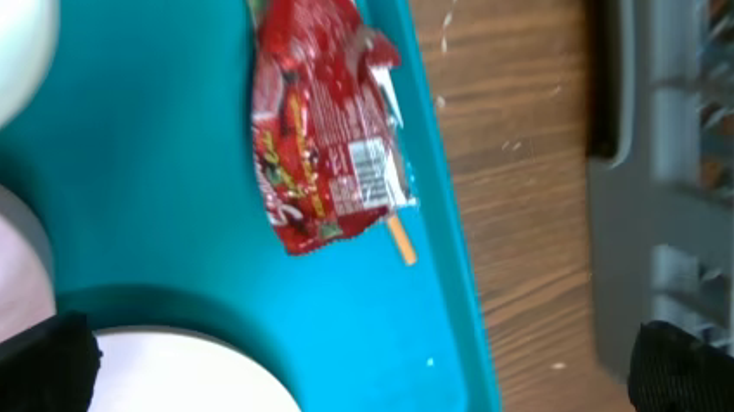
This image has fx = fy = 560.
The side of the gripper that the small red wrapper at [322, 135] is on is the left.
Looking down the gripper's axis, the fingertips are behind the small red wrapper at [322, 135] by 6.2 inches.
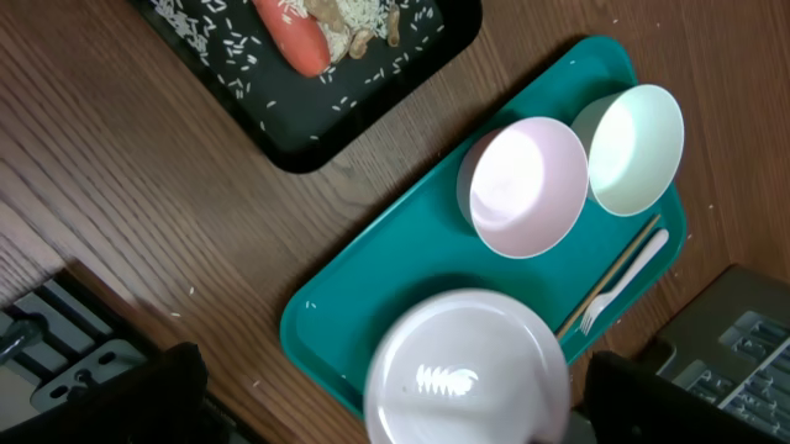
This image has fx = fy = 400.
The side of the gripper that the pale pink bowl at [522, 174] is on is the right.
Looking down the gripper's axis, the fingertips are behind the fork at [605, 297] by 12.2 inches.
